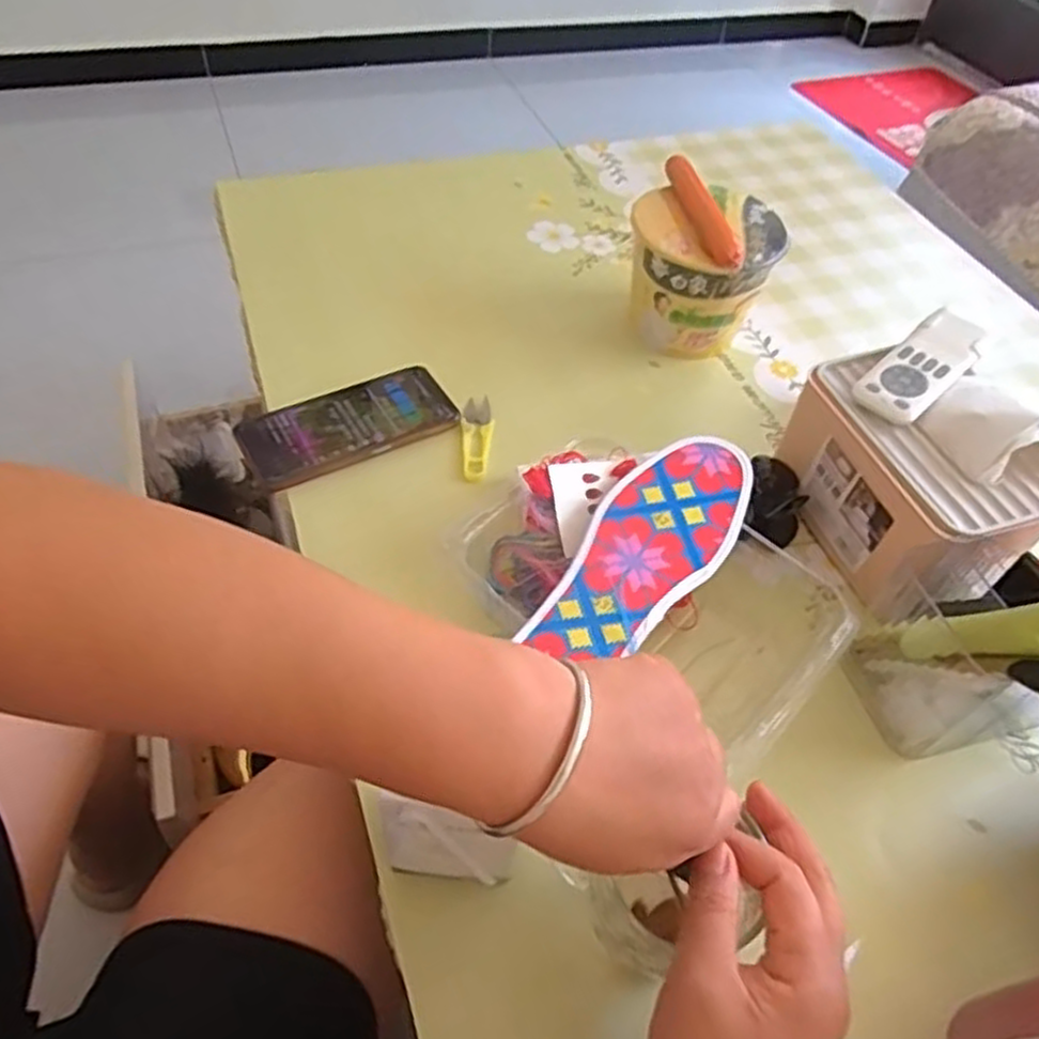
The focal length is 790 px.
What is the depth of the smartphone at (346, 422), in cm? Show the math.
Opposite edges: (245, 459), (446, 393)
True span parallel to the image plane ~ 16.8 cm
Apparent span = sqrt((446 - 245)**2 + (459 - 393)**2) = 212 px
Distance = focal length * true span / apparent span = 790 * 16.8 / 212 = 62.6 cm
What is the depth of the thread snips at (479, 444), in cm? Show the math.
Opposite edges: (476, 398), (476, 482)
True span parallel to the image plane ~ 6.8 cm
Apparent span = 482 - 398 = 84 px
Distance = focal length * true span / apparent span = 790 * 6.8 / 84 = 64.0 cm
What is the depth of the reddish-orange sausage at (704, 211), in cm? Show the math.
Opposite edges: (668, 158), (736, 268)
True span parallel to the image plane ~ 11.0 cm
Apparent span = sqrt((736 - 668)**2 + (268 - 158)**2) = 129 px
Distance = focal length * true span / apparent span = 790 * 11.0 / 129 = 67.4 cm
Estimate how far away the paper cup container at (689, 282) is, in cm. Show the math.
Opposite edges: (710, 185), (710, 358)
True span parallel to the image plane ~ 15.6 cm
Apparent span = 358 - 185 = 173 px
Distance = focal length * true span / apparent span = 790 * 15.6 / 173 = 71.2 cm
